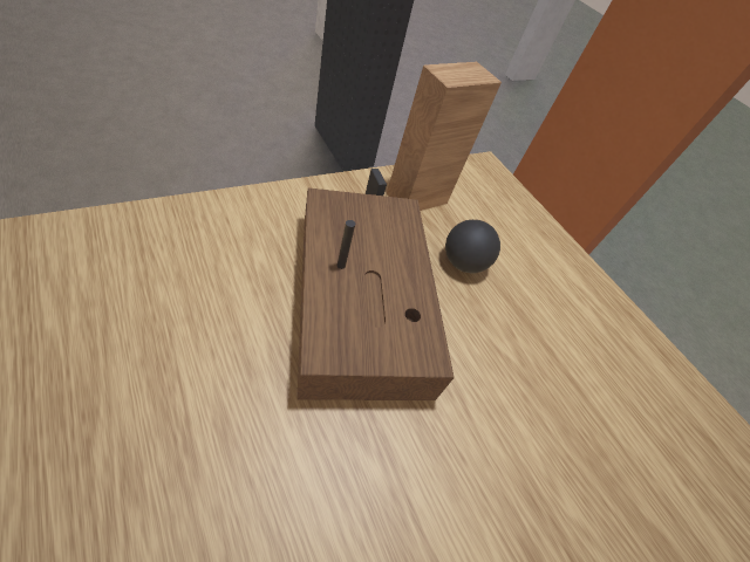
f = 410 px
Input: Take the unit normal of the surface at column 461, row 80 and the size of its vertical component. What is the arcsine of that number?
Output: roughly 88°
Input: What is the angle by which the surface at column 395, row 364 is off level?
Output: roughly 0°
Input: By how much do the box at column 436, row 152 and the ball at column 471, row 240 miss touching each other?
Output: roughly 5.9 centimeters
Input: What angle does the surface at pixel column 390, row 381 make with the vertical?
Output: roughly 2°
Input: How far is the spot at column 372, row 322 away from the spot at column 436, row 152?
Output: roughly 20.3 centimeters
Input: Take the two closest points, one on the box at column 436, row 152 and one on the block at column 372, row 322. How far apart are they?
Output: roughly 2.3 centimeters
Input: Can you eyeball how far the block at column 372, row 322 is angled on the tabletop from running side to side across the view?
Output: roughly 86°
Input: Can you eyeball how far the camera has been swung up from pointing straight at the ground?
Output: roughly 40°
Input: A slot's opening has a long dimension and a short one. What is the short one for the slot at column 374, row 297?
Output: roughly 1.5 centimeters
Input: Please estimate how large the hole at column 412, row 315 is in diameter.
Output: roughly 1.4 centimeters
